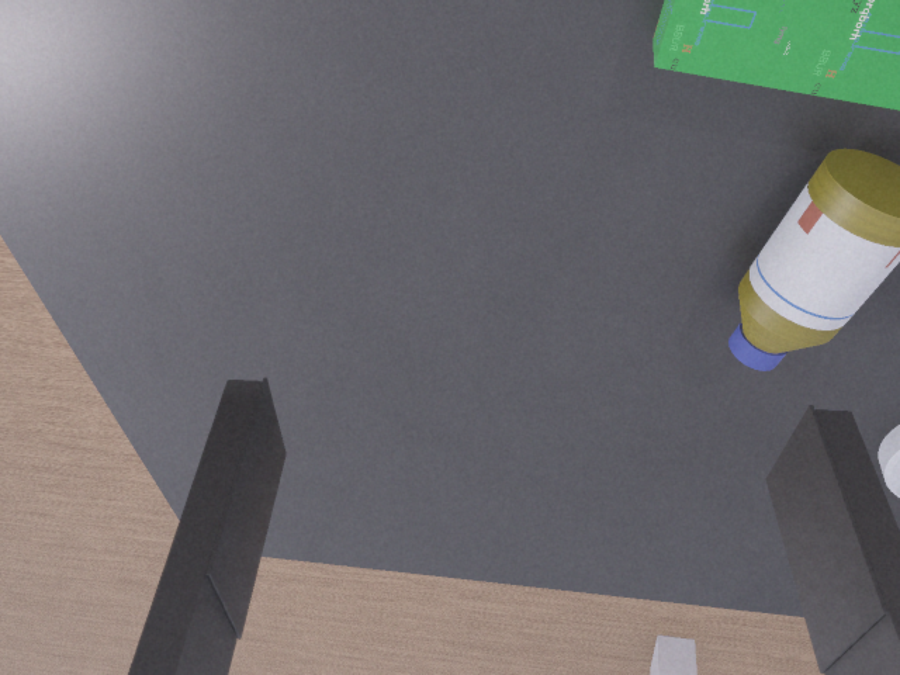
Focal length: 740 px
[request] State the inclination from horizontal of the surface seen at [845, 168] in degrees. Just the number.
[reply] 90
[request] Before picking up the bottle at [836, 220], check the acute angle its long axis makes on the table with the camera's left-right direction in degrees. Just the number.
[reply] 77
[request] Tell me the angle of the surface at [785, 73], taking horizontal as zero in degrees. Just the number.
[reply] 0
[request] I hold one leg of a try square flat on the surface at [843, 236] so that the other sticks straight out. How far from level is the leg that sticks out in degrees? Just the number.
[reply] 61
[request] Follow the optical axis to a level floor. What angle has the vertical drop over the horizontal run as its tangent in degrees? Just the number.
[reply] 45
